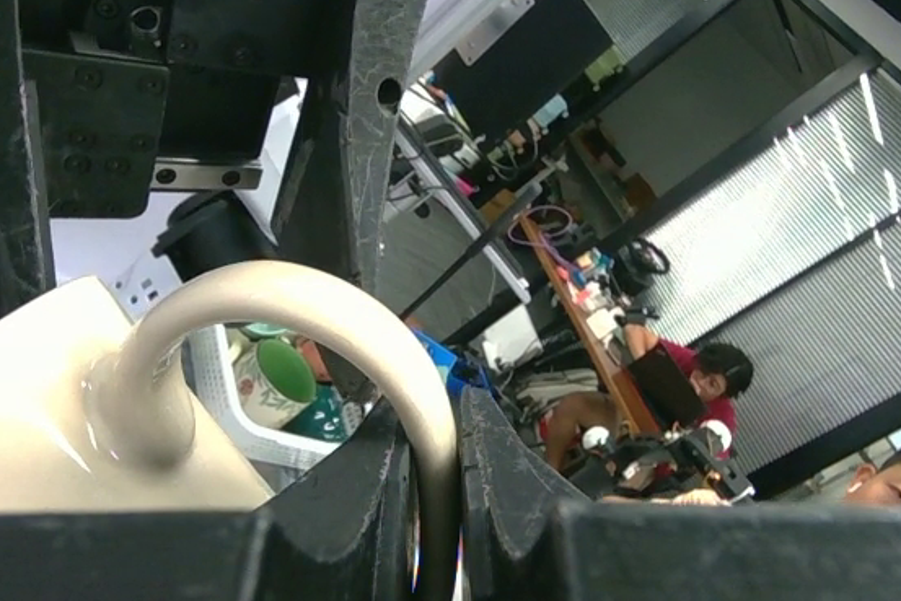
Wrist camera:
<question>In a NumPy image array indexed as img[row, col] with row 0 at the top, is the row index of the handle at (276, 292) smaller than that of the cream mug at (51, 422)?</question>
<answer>yes</answer>
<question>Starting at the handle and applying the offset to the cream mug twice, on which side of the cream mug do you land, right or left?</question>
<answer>left</answer>
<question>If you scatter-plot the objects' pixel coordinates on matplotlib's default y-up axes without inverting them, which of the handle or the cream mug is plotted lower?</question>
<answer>the handle</answer>
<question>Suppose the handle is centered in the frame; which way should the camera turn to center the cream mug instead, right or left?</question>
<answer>left</answer>
